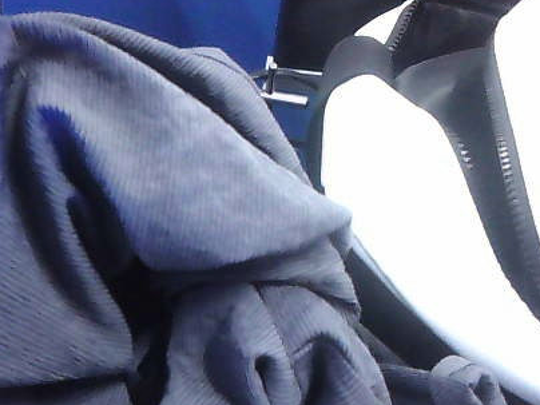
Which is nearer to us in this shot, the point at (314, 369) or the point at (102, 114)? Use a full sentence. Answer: Weighing the point at (314, 369) against the point at (102, 114) for camera distance, the nearer is the point at (102, 114).
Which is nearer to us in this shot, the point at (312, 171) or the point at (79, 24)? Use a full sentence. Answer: Weighing the point at (312, 171) against the point at (79, 24) for camera distance, the nearer is the point at (79, 24).
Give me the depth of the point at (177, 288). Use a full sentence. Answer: The point at (177, 288) lies at roughly 18.8 cm from the camera.
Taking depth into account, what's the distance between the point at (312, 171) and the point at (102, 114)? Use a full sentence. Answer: The point at (102, 114) lies at a distance from the point at (312, 171) of about 12.3 cm.
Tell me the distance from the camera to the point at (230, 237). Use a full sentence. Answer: The camera sees the point at (230, 237) at a depth of 16.9 cm.
